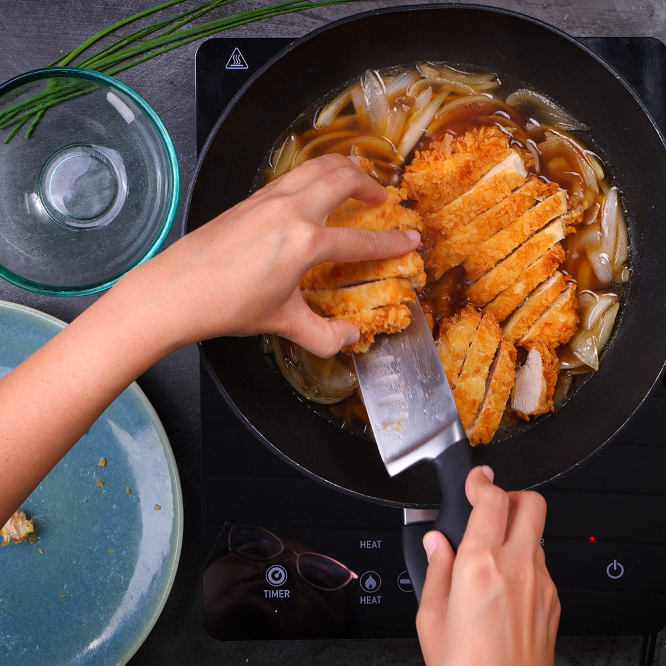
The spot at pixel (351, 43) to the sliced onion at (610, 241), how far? 18.4 cm
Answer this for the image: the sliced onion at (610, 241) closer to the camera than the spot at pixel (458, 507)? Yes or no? No
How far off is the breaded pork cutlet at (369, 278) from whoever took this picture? 45.6 cm
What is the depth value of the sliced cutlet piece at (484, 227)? 49.3 cm
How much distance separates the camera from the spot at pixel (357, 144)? 50.8 cm
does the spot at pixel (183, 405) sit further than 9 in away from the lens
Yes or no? Yes
